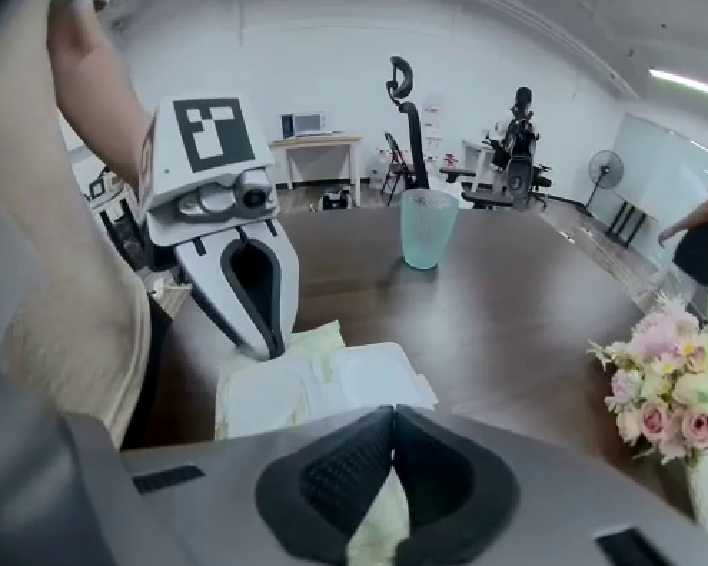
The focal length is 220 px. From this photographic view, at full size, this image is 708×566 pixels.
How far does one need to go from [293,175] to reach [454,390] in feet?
11.523

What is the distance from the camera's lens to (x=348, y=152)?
9.472 ft

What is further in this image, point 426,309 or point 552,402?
point 426,309

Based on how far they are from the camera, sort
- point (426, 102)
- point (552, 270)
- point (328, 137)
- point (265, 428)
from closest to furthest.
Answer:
point (265, 428), point (552, 270), point (328, 137), point (426, 102)

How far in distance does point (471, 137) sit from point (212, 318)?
385.4 centimetres

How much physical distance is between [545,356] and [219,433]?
314 mm

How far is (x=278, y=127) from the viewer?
2.640 meters

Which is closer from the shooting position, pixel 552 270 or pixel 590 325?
pixel 590 325

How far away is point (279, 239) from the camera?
19.1 cm

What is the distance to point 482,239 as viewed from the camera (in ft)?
1.235

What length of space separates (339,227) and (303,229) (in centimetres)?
7.1

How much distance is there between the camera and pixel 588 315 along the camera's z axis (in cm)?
20.9

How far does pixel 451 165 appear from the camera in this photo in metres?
2.435

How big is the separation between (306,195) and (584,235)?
13.512ft

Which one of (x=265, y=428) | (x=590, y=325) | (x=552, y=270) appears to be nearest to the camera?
(x=265, y=428)

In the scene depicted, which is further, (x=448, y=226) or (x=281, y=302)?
(x=448, y=226)

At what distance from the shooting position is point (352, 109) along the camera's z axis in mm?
2517

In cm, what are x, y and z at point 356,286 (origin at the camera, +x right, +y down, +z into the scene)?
(0.4, 0.5, 29.0)

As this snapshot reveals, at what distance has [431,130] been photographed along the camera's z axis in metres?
2.572

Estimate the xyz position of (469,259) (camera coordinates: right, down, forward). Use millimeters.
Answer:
(192, -43, 326)

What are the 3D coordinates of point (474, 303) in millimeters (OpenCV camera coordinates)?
(155, 26, 250)

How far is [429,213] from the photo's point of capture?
25.7 cm

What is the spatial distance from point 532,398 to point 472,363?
73mm
